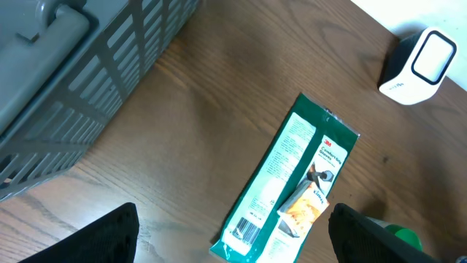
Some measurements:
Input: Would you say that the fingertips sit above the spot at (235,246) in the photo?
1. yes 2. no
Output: 1.
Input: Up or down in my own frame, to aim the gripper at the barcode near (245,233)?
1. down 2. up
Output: 1.
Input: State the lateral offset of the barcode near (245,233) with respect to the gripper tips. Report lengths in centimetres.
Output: 1.6cm right
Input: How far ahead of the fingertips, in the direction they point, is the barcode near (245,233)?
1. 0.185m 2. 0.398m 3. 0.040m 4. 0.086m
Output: 1.
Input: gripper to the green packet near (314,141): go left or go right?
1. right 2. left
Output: 1.
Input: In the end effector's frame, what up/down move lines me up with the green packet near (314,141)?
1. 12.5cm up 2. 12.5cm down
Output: 2.
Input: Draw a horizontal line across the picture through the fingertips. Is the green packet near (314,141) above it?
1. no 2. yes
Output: 2.
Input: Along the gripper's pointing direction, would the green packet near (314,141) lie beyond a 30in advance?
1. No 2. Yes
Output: 1.
